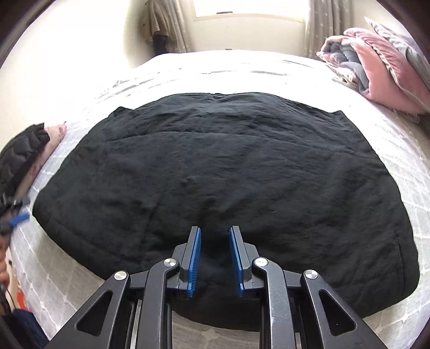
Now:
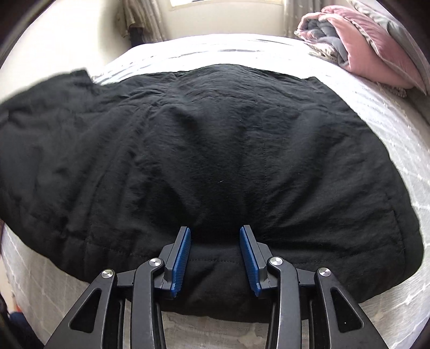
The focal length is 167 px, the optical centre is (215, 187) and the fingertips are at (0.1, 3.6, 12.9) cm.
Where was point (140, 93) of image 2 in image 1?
[181, 115]
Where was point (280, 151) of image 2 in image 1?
[320, 189]
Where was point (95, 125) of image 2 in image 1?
[141, 154]
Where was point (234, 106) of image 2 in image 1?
[278, 148]
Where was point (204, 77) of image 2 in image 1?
[246, 107]
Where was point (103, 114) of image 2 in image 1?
[146, 138]
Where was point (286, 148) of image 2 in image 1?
[324, 187]
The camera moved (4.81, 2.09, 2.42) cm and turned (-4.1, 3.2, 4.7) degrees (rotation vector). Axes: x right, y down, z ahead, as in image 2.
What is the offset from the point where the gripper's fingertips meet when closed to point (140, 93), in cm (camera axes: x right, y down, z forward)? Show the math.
In image 1: (181, 115)
Lens distortion: too large to triangulate
Estimated depth ≈ 21.5 cm
Right of the camera ≈ -11.9 cm
Down from the camera ≈ -14.9 cm
Offset = (right, down, depth) - fingertips = (-11.9, -14.9, 21.5) - (0.1, 3.6, 12.9) = (-12.0, -18.5, 8.6) cm
Between the fingers? no
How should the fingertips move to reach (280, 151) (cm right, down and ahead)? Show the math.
In image 1: (320, 189)
Lens distortion: too large to triangulate
Estimated depth ≈ 14.0 cm
Right of the camera ≈ 5.9 cm
Down from the camera ≈ -3.3 cm
Offset = (right, down, depth) - fingertips = (5.9, -3.3, 14.0) - (0.1, 3.6, 12.9) = (5.8, -6.9, 1.1) cm
Between the fingers? no
